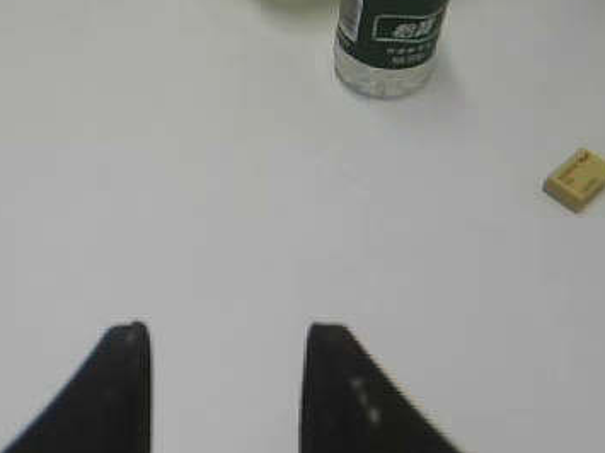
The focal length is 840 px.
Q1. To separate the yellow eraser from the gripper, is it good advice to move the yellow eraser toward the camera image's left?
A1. no

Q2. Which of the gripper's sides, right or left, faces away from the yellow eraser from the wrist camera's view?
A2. left

